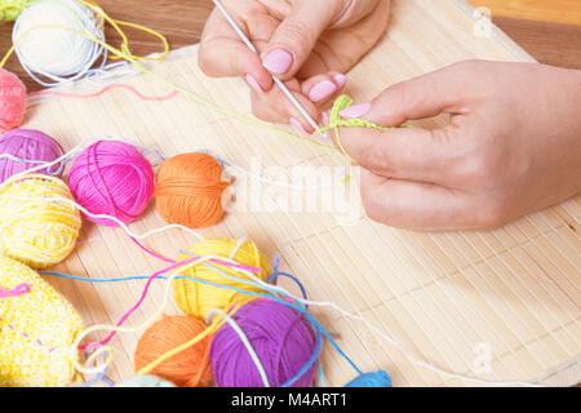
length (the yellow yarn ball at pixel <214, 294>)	50 mm
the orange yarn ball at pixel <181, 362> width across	39 mm
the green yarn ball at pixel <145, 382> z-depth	397 mm
